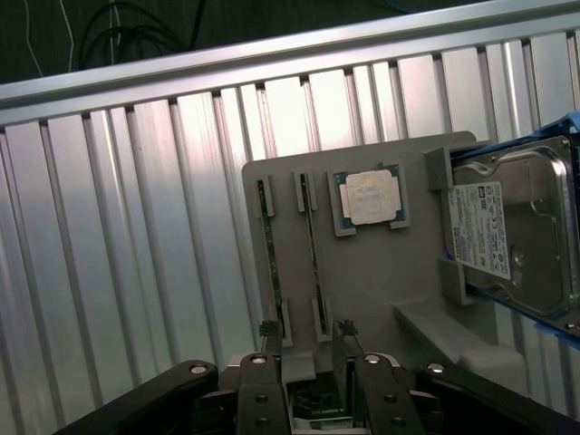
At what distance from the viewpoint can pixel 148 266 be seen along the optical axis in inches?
12.85

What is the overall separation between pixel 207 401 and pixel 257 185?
211mm

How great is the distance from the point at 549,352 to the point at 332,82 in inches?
12.60

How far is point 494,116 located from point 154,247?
1.079 feet

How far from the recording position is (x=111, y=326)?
330 mm

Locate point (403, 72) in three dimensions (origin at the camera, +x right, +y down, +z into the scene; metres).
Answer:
(0.102, -0.133, 0.315)

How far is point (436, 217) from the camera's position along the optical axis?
0.312 meters

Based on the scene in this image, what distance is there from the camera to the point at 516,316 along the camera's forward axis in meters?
0.327

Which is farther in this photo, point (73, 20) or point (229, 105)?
point (73, 20)

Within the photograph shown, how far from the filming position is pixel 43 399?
0.334 meters

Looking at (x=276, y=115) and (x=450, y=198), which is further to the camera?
(x=276, y=115)

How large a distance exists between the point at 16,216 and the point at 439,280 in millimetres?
390

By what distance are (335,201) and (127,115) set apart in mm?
204

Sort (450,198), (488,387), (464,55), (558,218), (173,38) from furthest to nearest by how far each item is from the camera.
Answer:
(173,38)
(464,55)
(450,198)
(558,218)
(488,387)

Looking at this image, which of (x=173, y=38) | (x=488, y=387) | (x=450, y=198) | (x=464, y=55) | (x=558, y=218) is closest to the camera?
(x=488, y=387)

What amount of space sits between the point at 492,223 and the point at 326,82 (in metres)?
0.182

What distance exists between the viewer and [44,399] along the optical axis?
334 millimetres

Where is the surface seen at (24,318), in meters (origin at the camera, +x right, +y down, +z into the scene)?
(-0.247, 0.090, 0.330)

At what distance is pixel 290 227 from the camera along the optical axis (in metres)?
0.314

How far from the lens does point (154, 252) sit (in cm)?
32.6

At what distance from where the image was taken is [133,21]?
3.747 feet

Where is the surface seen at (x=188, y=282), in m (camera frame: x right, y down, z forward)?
(-0.092, 0.055, 0.327)

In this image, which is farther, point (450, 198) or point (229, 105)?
point (229, 105)
